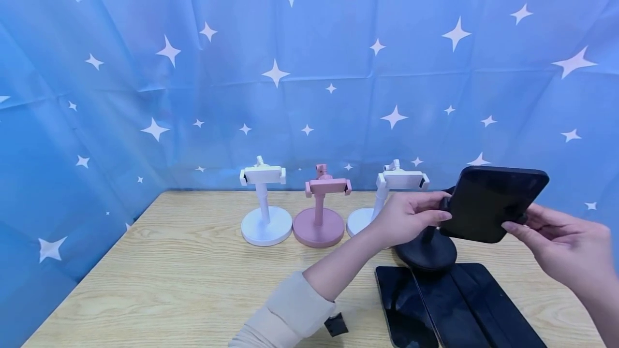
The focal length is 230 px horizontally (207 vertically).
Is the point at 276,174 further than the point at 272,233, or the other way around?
the point at 272,233

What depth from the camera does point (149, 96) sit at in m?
0.519

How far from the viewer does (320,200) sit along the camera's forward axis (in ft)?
1.648

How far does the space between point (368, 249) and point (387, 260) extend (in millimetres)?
225

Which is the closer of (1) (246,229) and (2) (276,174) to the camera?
(2) (276,174)

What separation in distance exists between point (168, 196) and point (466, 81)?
847 mm

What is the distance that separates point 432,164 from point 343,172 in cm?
24.3

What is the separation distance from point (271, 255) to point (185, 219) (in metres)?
0.261

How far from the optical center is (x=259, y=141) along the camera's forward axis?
0.616m

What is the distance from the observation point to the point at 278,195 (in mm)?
677

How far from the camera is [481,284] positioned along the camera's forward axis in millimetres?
422

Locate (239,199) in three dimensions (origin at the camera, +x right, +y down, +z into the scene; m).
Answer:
(-0.183, 0.082, 0.660)

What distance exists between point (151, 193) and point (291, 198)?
0.404 m

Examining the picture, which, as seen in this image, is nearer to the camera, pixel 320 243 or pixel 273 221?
pixel 320 243

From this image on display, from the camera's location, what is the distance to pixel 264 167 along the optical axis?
0.393 metres

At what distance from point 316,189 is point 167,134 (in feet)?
1.409

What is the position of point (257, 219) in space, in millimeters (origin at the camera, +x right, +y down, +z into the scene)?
(-110, 123, 556)

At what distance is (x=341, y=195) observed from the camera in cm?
68.6

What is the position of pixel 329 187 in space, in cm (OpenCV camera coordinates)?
(4.6, 2.5, 39.2)

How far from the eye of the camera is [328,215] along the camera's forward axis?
57.2 centimetres

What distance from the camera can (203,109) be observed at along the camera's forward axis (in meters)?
0.544
